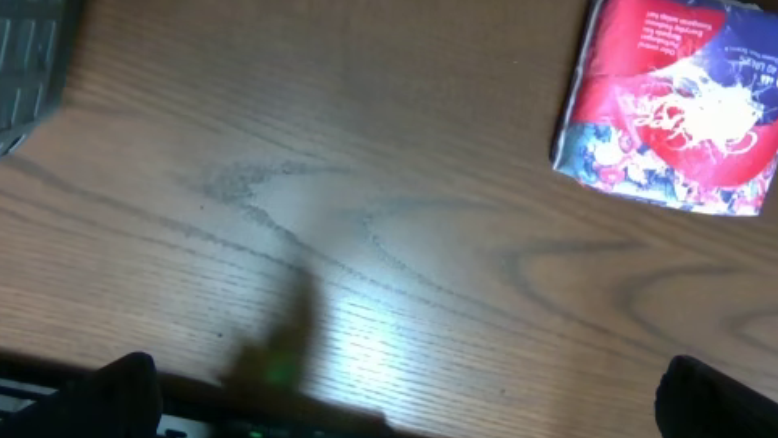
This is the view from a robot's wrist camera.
1. What's the approach-axis offset to the red packet from the fingertips (mm)? Answer in a sentence.
The fingertips would draw even with the red packet after a forward move of 229 mm.
2. Am I to the right of the red packet, meaning I should slide left? Reply YES or NO.
NO
